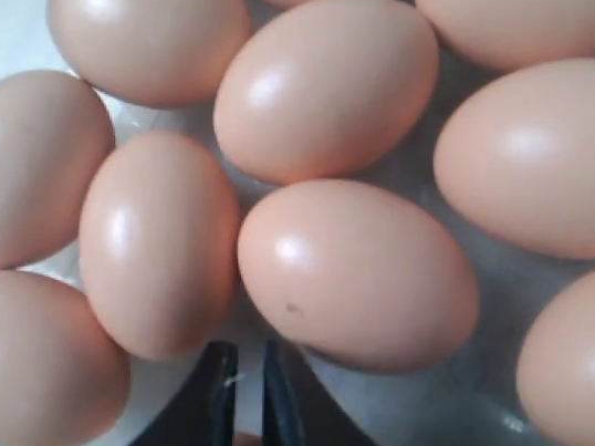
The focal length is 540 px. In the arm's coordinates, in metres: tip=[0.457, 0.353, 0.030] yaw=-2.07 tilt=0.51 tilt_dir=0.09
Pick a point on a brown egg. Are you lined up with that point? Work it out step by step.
Brown egg: at (331, 83)
Spot straight below the gripper: (290, 353)
Gap right in the picture: about 0.017 m
Gap up in the picture: about 0.065 m
Picture right, in the arm's axes = (cos(yaw), sin(yaw)) = (cos(-2.07), sin(-2.07)) = (-0.479, -0.878)
Picture up, in the arm's axes = (-sin(yaw), cos(yaw)) = (0.878, -0.479)
Move = gap right * picture right + gap up * picture up = 0.017 * (-0.479, -0.878) + 0.065 * (0.878, -0.479) = (0.049, -0.046) m
Goal = tip + move = (0.457, 0.353) + (0.049, -0.046) = (0.506, 0.307) m
Distance to move = sqrt(0.049^2 + (-0.046)^2) = 0.067 m
Lined up (within 0.02 m)? 0.067 >= 0.02, so no
